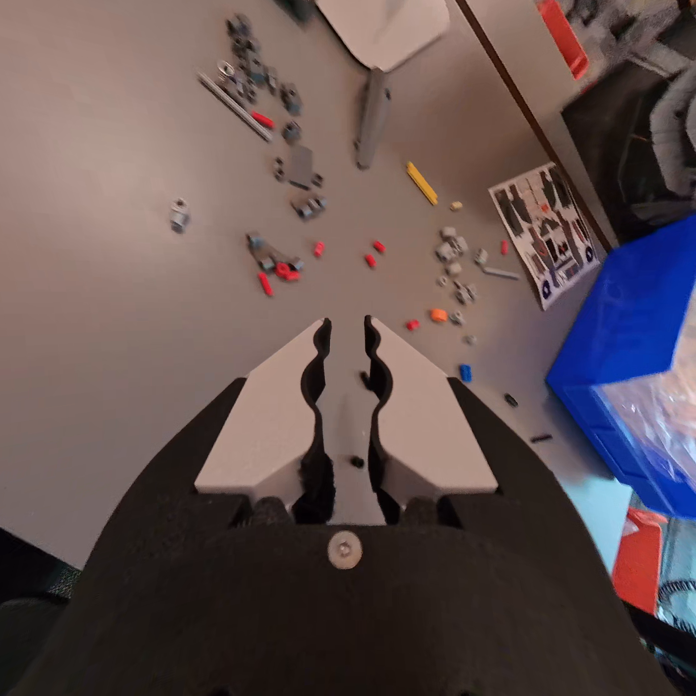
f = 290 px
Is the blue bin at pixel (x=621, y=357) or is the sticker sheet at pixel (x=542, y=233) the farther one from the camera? the sticker sheet
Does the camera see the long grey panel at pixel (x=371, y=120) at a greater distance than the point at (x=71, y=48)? yes
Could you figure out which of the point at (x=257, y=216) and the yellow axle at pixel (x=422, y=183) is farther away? the yellow axle at pixel (x=422, y=183)
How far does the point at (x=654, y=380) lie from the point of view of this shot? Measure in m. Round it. 0.29m
